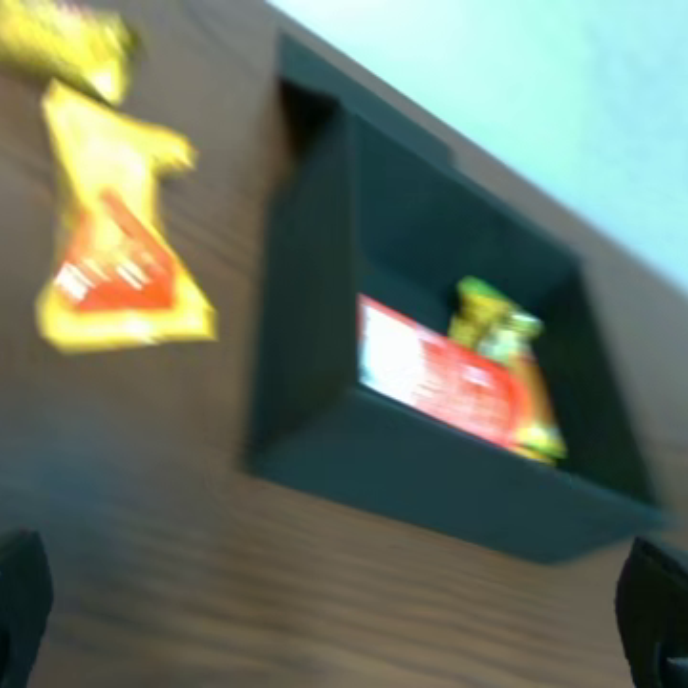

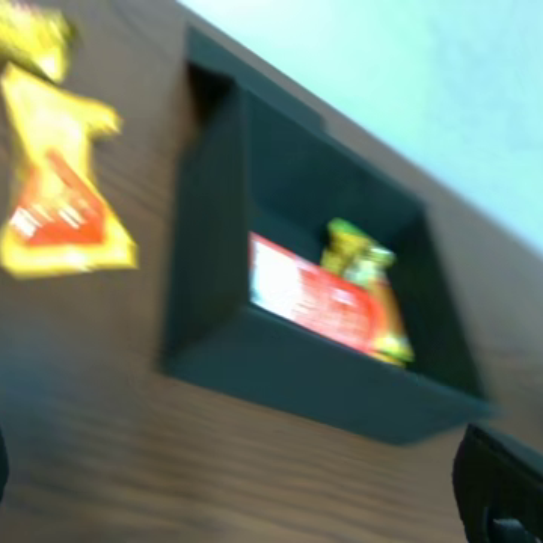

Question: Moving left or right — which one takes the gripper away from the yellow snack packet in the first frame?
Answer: Right.

